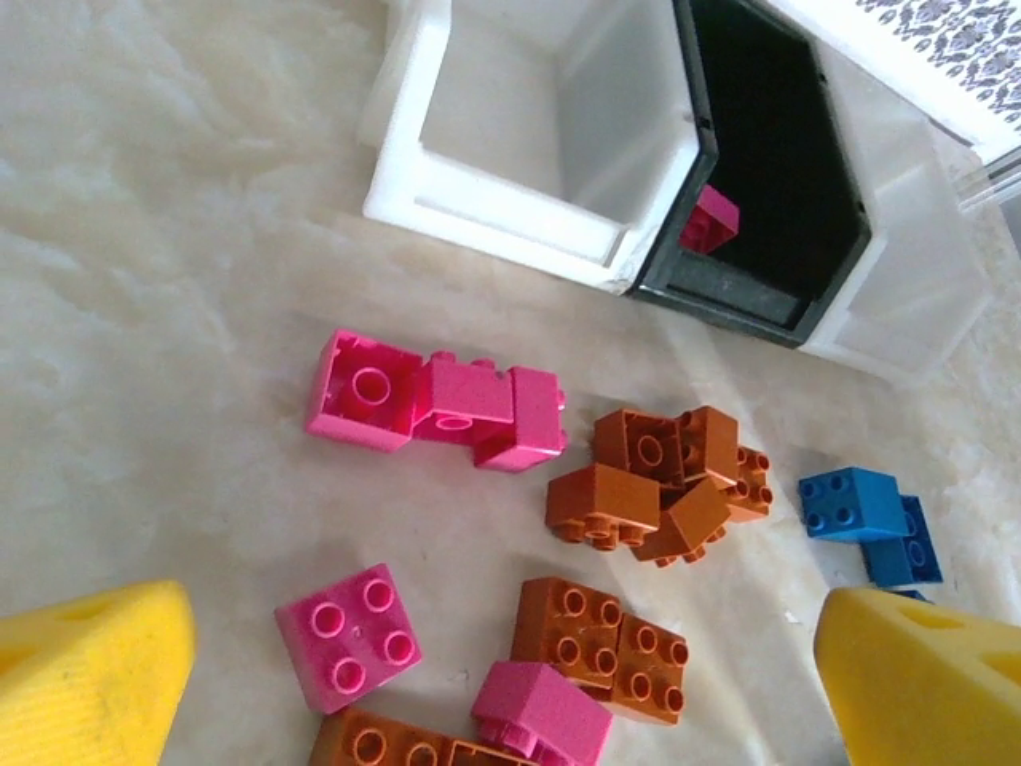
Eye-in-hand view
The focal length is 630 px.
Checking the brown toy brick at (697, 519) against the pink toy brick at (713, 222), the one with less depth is the brown toy brick.
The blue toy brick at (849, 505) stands 0.032 metres high.
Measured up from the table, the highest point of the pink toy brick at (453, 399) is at 0.032 metres.
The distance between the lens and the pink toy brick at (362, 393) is 0.208 metres.
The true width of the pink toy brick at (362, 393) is 0.033 metres.
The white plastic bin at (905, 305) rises 0.080 metres from the table.
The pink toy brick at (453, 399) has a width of 0.034 metres.
